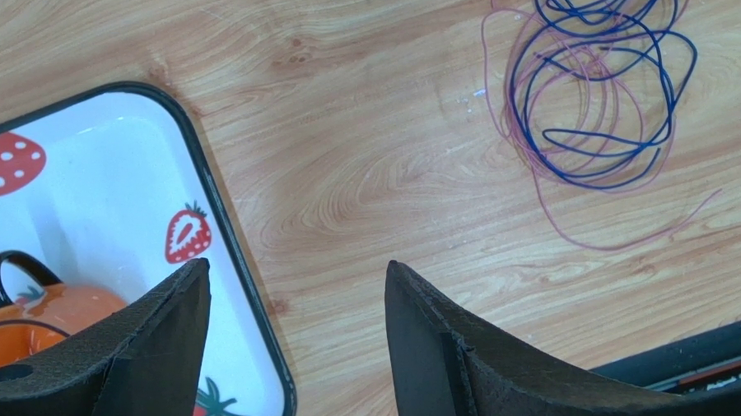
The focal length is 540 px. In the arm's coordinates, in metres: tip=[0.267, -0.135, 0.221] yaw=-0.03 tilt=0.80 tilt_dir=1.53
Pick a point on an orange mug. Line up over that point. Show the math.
Orange mug: pixel (38, 323)
Spot straight below the gripper: (295, 211)
Gap right in the picture ≈ -0.132 m
Gap up in the picture ≈ -0.053 m
Picture right, in the arm's axes = (cos(yaw), sin(yaw)) = (cos(-0.03), sin(-0.03)) = (1.000, -0.030)
Picture up, in the arm's axes = (-sin(yaw), cos(yaw)) = (0.030, 1.000)
Move = gap right × picture right + gap up × picture up = -0.132 × (1.000, -0.030) + (-0.053) × (0.030, 1.000) = (-0.134, -0.049) m
Target = tip + move = (0.267, -0.135) + (-0.134, -0.049) = (0.133, -0.184) m
Distance to move = √((-0.134)² + (-0.049)²) = 0.143 m
Lined up before moving (within 0.02 m)? 0.143 ≥ 0.02, so no
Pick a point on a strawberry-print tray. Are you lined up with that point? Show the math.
Strawberry-print tray: pixel (78, 187)
Spot straight below the gripper: (295, 211)
Gap right in the picture ≈ -0.144 m
Gap up in the picture ≈ 0.015 m
Picture right, in the arm's axes = (cos(yaw), sin(yaw)) = (cos(-0.03), sin(-0.03)) = (1.000, -0.030)
Picture up, in the arm's axes = (-sin(yaw), cos(yaw)) = (0.030, 1.000)
Move = gap right × picture right + gap up × picture up = -0.144 × (1.000, -0.030) + 0.015 × (0.030, 1.000) = (-0.144, 0.019) m
Target = tip + move = (0.267, -0.135) + (-0.144, 0.019) = (0.123, -0.116) m
Distance to move = √((-0.144)² + 0.019²) = 0.145 m
Lined up (within 0.02 m)? 0.145 ≥ 0.02, so no
